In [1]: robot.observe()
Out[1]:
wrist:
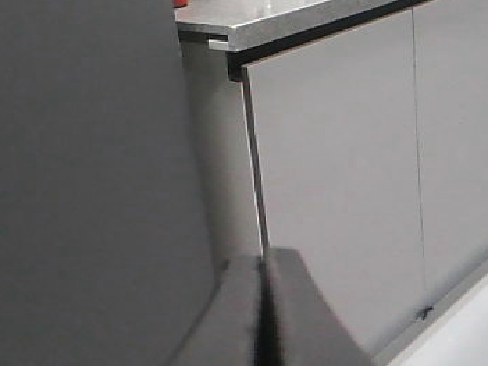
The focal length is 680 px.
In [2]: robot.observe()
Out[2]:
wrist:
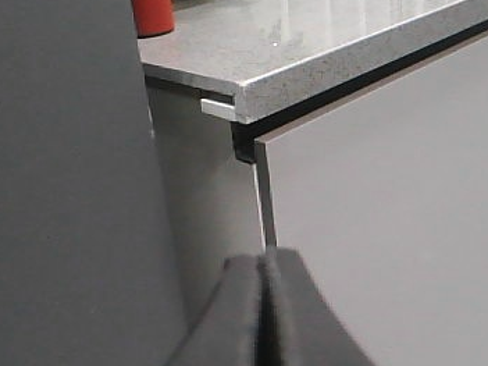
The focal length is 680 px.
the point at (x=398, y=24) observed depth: 78.9cm.
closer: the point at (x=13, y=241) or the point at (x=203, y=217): The point at (x=13, y=241).
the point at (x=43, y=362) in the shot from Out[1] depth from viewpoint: 80.1cm.
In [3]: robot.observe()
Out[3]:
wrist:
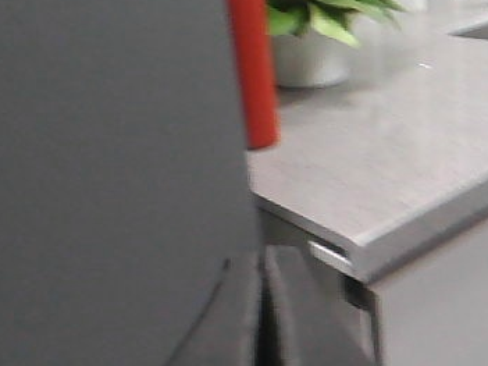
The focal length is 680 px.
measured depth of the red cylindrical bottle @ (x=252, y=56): 82.4cm.
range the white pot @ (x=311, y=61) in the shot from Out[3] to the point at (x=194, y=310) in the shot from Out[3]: 61.8cm.
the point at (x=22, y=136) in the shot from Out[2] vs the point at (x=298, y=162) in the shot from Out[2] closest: The point at (x=22, y=136) in the shot from Out[2].
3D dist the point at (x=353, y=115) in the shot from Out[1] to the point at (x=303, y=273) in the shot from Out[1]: 120.4cm.
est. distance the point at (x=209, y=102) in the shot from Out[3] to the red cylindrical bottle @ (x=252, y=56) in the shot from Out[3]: 33.0cm.
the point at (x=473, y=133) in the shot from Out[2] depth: 98.5cm.
